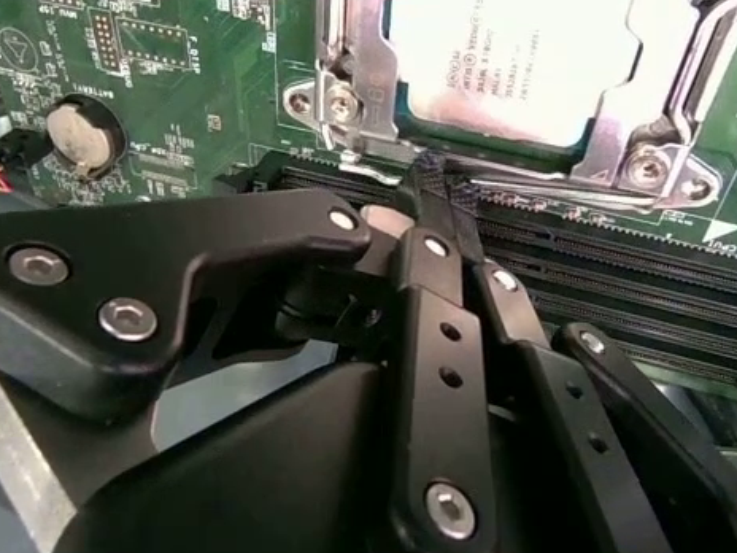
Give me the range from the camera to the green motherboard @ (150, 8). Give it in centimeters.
About 15.1 cm
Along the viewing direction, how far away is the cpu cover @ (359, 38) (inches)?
About 5.2 in
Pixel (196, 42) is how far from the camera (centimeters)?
About 15.3 cm
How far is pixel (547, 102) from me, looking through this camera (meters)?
About 0.127 m
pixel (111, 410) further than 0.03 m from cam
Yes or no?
Yes
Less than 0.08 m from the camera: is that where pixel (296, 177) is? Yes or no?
No
